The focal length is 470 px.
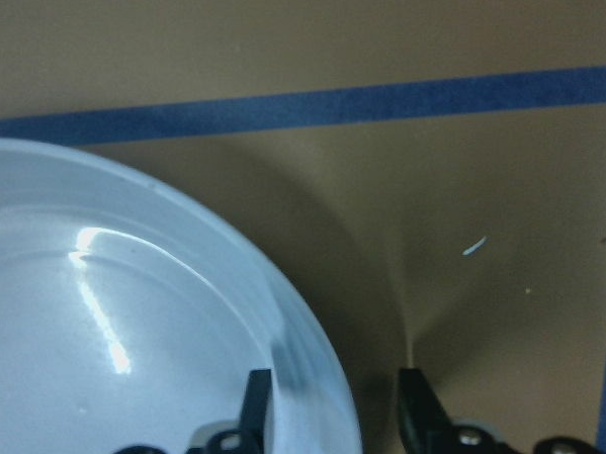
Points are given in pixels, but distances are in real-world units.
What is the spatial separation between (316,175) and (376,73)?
0.034m

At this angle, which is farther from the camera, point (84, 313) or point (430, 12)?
point (84, 313)

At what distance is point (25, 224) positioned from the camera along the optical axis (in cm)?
14.9

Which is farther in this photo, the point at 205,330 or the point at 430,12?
the point at 205,330

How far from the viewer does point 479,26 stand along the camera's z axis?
0.128 metres

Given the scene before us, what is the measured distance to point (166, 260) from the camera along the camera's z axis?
15.0 centimetres

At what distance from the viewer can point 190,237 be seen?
5.41 inches

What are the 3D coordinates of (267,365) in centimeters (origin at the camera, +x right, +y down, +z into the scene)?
(-1.2, 4.6, 15.7)

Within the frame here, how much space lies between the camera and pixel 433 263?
14.7cm

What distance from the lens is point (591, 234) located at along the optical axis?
0.463 feet

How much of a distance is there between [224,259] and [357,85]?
6.3 cm

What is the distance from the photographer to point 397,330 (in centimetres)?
15.5

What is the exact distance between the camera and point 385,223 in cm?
14.5

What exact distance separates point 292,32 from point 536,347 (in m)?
0.124

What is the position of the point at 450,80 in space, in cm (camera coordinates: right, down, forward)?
(4.1, -4.1, 13.2)

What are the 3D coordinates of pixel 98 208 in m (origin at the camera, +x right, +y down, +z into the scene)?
(-0.062, -0.006, 0.143)

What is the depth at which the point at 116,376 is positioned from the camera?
0.165 metres

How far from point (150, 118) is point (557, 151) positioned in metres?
0.120

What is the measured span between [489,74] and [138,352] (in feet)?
0.465

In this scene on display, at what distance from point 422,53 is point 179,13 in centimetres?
6.9
